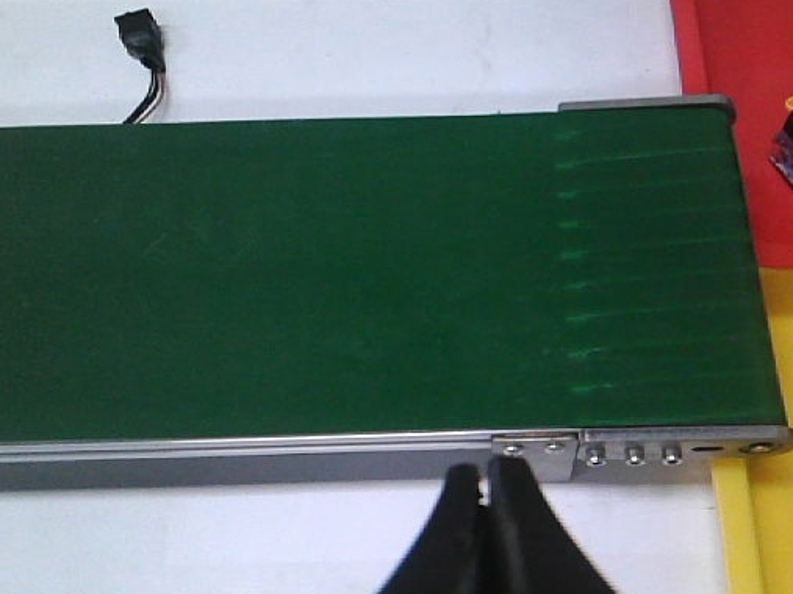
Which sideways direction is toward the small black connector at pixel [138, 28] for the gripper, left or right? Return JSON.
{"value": "left"}
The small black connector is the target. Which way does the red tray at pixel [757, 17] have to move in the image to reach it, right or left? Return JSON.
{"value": "left"}
